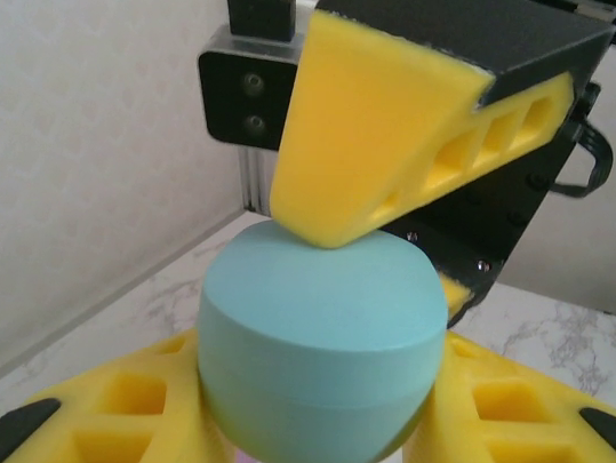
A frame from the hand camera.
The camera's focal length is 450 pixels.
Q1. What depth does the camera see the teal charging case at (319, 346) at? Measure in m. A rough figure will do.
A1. ~0.06 m

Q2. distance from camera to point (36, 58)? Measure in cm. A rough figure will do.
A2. ~49 cm

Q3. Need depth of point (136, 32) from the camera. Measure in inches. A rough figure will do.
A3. ~24 in

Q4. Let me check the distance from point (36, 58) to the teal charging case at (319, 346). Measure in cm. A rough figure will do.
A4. ~57 cm

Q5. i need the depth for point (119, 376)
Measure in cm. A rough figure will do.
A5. ~7 cm

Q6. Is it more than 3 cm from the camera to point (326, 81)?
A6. yep

